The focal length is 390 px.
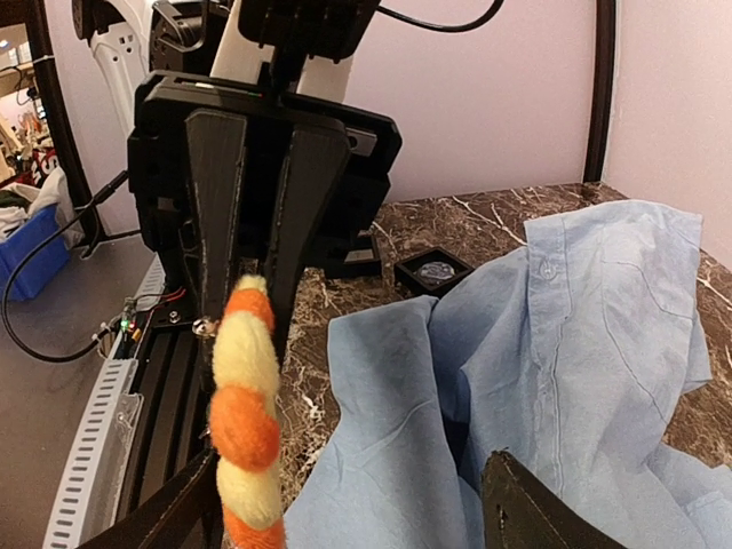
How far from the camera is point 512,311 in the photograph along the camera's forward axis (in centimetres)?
23.2

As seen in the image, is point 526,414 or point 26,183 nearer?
point 526,414

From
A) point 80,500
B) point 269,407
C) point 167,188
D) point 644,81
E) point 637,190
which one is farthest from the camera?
point 637,190

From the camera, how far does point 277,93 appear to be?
128mm

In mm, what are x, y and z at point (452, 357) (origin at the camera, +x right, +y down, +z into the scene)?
(64, 54, 250)

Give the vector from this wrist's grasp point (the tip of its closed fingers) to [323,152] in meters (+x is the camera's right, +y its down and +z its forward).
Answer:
(-0.010, -0.089, 0.022)

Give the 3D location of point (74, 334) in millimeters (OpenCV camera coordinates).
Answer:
(-362, 76, 411)

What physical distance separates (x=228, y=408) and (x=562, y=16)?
0.811 m

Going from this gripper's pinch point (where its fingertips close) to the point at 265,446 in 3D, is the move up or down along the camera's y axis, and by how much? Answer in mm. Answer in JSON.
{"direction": "up", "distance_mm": 22}

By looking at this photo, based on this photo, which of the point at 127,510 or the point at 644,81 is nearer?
the point at 127,510

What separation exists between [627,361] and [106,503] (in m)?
0.368

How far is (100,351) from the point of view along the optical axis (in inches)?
15.05

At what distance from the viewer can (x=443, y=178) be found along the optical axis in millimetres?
682

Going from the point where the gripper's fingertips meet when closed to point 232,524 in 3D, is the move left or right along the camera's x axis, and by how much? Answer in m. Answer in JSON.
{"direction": "left", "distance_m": 0.024}

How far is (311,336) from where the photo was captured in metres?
0.391

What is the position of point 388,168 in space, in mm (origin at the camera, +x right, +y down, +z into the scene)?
(13, -42, 151)

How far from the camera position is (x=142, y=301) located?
0.457 m

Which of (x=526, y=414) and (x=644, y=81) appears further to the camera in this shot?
(x=644, y=81)

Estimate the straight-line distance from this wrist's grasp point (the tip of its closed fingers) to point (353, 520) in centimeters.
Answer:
17.1

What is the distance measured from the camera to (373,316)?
279 mm

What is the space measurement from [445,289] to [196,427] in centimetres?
28.8

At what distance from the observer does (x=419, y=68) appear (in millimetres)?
573

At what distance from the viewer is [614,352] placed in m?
0.163

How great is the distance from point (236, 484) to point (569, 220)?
270 millimetres

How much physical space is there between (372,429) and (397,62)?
1.794ft

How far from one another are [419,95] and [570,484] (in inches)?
23.77

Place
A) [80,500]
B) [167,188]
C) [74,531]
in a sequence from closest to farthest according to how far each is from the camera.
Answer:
1. [167,188]
2. [74,531]
3. [80,500]
